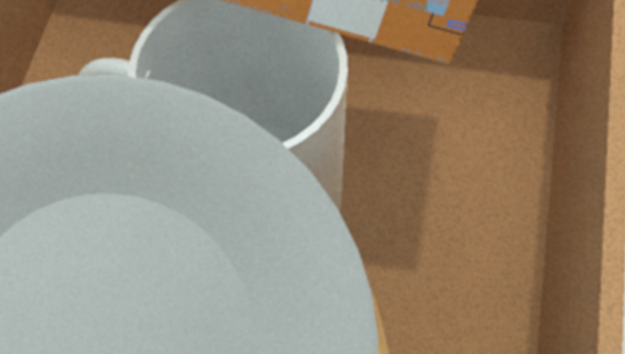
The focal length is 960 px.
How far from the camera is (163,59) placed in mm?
425

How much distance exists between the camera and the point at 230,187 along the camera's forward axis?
1.211 feet

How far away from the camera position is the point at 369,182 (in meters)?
0.493

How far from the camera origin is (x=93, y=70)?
16.33 inches

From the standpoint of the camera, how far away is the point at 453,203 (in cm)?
48.7

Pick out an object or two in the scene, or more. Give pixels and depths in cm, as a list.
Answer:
- plate (88, 319): 34.6 cm
